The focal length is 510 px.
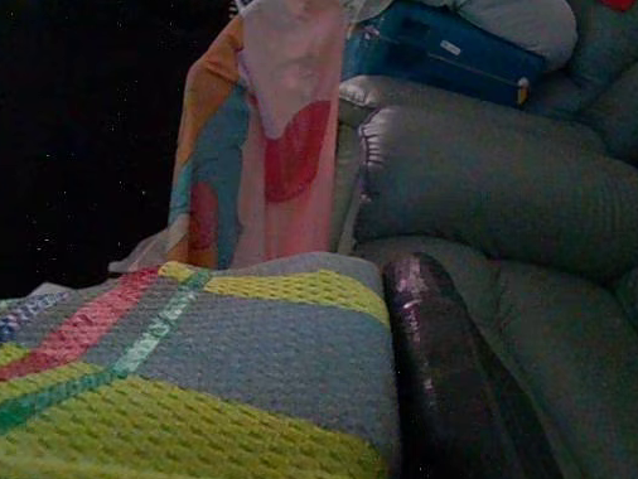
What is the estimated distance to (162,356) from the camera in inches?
2.44

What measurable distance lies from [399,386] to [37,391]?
45mm

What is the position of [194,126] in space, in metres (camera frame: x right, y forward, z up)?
(-0.112, 0.470, 0.102)

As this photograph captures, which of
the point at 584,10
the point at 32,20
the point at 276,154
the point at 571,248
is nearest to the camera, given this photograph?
the point at 32,20

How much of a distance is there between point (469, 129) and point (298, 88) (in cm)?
31.6

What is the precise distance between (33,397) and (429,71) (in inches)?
42.42

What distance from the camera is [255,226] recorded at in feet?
2.04

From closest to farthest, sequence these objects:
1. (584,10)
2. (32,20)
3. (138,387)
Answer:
(138,387) < (32,20) < (584,10)

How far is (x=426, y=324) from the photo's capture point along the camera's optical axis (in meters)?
0.07

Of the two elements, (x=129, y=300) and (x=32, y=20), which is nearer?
(x=129, y=300)

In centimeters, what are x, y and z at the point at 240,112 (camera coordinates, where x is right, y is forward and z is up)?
(-8.0, 52.6, 12.9)

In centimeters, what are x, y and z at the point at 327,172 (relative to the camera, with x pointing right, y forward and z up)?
(1.2, 73.5, 9.6)

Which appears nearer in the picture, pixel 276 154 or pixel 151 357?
pixel 151 357

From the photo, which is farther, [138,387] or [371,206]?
[371,206]

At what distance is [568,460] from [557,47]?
879 mm

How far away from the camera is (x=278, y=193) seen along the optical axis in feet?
2.13

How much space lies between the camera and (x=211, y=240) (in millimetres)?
533

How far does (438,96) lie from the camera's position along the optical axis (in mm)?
908

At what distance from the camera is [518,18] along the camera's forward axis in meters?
1.04

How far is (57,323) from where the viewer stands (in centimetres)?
6.8

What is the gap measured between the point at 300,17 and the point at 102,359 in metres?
0.57

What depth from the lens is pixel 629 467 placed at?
532 mm

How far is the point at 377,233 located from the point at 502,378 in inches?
26.58
